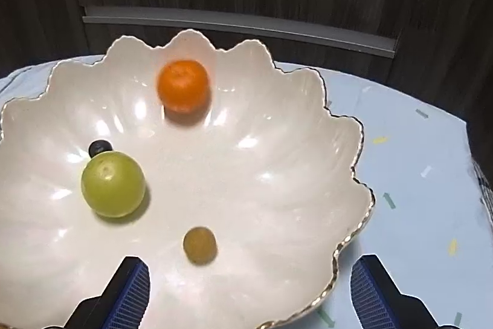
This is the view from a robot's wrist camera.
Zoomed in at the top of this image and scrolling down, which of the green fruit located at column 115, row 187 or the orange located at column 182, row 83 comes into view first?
the orange

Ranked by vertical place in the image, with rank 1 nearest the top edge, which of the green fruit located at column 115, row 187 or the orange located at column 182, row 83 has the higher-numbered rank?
the green fruit

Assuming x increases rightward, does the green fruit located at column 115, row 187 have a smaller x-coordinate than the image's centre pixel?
yes

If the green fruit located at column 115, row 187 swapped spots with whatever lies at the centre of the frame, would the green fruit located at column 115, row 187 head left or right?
right

